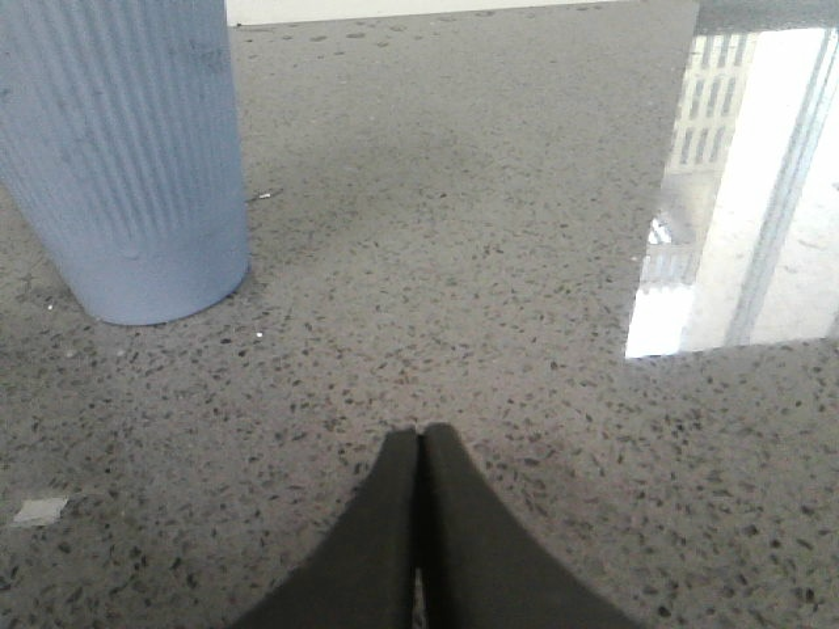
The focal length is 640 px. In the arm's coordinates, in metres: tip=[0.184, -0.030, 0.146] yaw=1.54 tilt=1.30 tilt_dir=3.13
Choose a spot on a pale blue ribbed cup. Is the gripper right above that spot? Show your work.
Pale blue ribbed cup: pixel (125, 157)
Spot straight below the gripper: (438, 570)
Gap right in the picture ~ -0.073 m
Gap up in the picture ~ 0.079 m
Picture right, in the arm's axes = (cos(yaw), sin(yaw)) = (cos(1.54), sin(1.54)) = (0.031, 1.000)
Picture up, in the arm's axes = (-sin(yaw), cos(yaw)) = (-1.000, 0.031)
Move = gap right * picture right + gap up * picture up = -0.073 * (0.031, 1.000) + 0.079 * (-1.000, 0.031) = (-0.081, -0.071) m
Target = tip + move = (0.184, -0.030) + (-0.081, -0.071) = (0.103, -0.101) m
Distance to move = sqrt((-0.081)**2 + (-0.071)**2) = 0.108 m
Lined up (within 0.02 m)? 0.108 >= 0.02, so no
